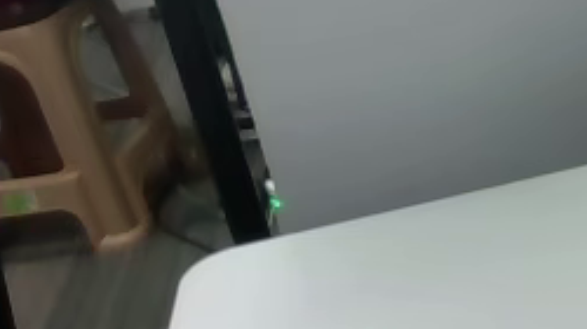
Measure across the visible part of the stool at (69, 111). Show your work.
Actual size: about 42.6 cm
Edge pixels: (47, 10), (101, 251)
Size in pixels = sqrt((101 - 47)^2 + (251 - 10)^2) = 247 px
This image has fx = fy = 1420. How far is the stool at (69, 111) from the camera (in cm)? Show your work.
Depth = focal length * actual size / size in pixels = 1420 * 42.6 / 247 = 244.9 cm
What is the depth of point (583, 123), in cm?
89.8
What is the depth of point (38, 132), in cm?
256.6
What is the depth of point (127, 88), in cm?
271.3
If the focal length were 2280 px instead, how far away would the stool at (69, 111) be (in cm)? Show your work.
Depth = focal length * actual size / size in pixels = 2280 * 42.6 / 247 = 393.2 cm
